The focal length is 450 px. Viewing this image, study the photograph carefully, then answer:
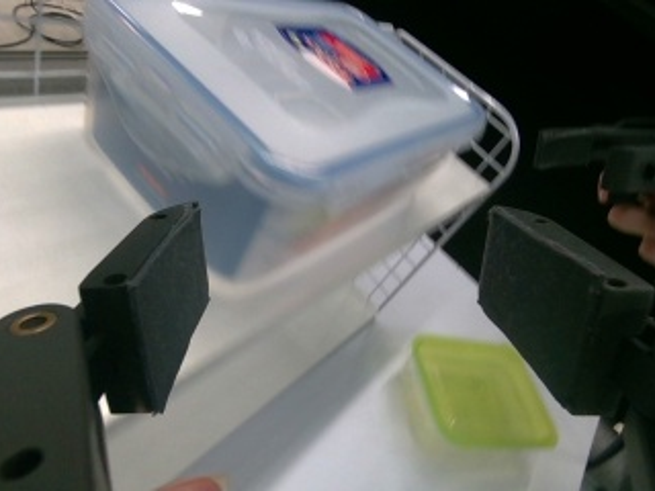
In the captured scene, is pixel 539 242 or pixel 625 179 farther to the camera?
pixel 625 179

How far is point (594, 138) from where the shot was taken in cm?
29.7

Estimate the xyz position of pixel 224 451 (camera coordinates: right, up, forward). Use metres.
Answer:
(-0.078, -0.155, 0.332)

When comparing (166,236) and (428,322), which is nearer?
(166,236)

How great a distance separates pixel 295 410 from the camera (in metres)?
0.382

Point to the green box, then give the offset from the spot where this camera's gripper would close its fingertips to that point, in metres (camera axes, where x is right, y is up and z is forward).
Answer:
[479,393], offset (0.144, -0.146, 0.319)

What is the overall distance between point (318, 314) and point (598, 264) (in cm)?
38.1

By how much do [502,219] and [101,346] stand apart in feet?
0.279

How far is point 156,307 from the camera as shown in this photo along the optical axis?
7.5 cm

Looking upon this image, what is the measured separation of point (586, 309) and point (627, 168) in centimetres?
20.0

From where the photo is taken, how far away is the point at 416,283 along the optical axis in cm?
57.8

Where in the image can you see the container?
[291, 113]

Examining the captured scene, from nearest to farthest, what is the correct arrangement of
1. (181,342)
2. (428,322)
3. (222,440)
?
1. (181,342)
2. (222,440)
3. (428,322)

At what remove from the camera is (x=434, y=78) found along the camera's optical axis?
26.8 cm

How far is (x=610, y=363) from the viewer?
0.079 m

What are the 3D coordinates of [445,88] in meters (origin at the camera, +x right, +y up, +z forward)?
(0.070, 0.093, 0.265)

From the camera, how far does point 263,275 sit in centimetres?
19.7

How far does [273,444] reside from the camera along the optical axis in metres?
0.352

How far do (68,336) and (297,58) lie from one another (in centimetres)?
17.2
